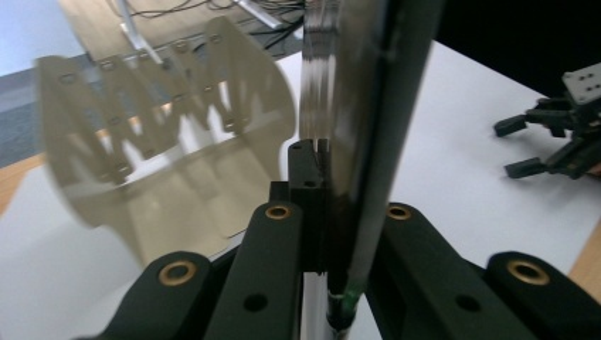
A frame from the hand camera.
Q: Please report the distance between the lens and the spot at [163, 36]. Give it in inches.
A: Estimated at 72.1in.
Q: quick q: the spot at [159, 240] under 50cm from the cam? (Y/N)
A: Y
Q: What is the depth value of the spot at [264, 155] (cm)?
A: 37.3cm or so.
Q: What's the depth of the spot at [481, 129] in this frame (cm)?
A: Around 46.8cm.
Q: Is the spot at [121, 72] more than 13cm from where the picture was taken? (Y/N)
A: Y
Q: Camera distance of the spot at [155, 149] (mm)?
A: Somewhere near 370mm.
